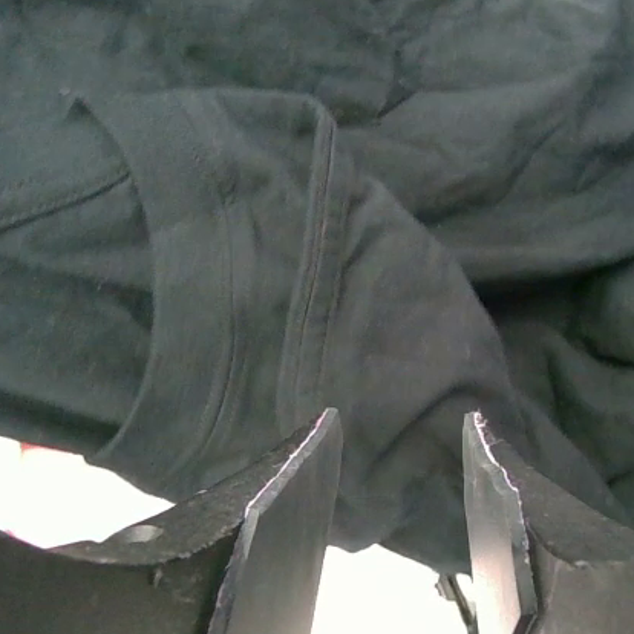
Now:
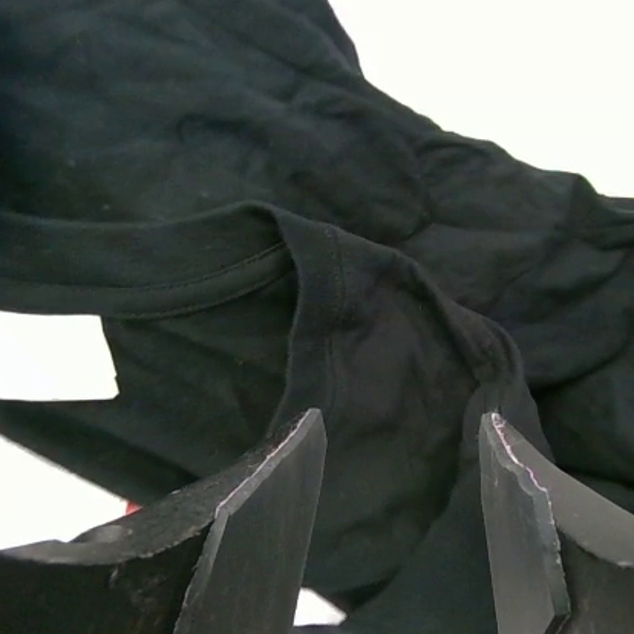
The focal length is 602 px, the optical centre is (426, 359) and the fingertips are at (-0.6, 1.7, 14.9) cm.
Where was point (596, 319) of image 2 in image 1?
out of view
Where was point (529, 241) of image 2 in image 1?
[558, 86]
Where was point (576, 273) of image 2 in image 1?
out of view
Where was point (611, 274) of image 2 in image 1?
out of view
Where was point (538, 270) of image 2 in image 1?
[577, 122]
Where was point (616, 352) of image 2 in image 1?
out of view
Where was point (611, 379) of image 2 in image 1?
out of view
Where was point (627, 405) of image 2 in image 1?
out of view
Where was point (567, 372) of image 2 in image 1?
[628, 250]
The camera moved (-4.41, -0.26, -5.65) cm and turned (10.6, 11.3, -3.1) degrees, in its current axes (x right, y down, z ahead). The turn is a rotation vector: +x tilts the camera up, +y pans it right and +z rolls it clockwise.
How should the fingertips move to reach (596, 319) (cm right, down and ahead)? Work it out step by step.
In image 1: out of view, so can't triangulate
Depth by eye ≈ 35.8 cm
Right of the camera = (x - centre x) * depth / focal length = (596 - 426) * 35.8 / 602 = 10.1 cm
Down from the camera = (y - centre y) * depth / focal length = (319 - 359) * 35.8 / 602 = -2.4 cm
Offset = (right, down, depth) - fingertips = (10.1, -2.4, 35.8) - (-0.6, 1.7, 14.9) = (10.7, -4.1, 20.9) cm
Between the fingers? no
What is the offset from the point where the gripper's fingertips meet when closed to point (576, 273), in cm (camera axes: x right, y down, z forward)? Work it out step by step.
In image 1: out of view, so can't triangulate
Depth by eye ≈ 34.5 cm
Right of the camera = (x - centre x) * depth / focal length = (576 - 426) * 34.5 / 602 = 8.6 cm
Down from the camera = (y - centre y) * depth / focal length = (273 - 359) * 34.5 / 602 = -4.9 cm
Offset = (right, down, depth) - fingertips = (8.6, -4.9, 34.5) - (-0.6, 1.7, 14.9) = (9.2, -6.6, 19.6) cm
Between the fingers? no
